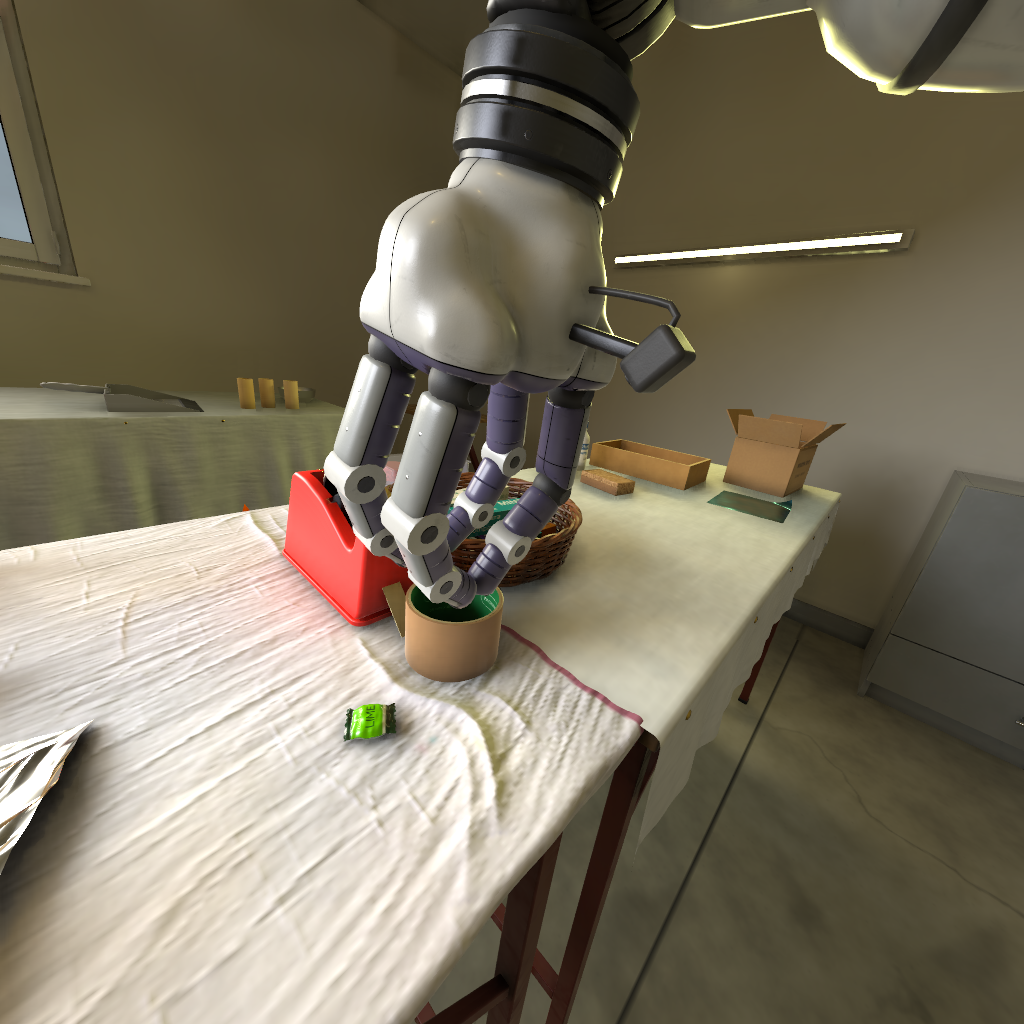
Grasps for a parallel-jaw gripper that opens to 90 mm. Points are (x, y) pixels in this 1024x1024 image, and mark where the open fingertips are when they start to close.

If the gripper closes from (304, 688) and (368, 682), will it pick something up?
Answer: No

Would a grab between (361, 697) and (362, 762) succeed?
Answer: Yes

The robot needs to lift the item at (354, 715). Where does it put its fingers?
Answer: [[335, 731], [404, 720]]

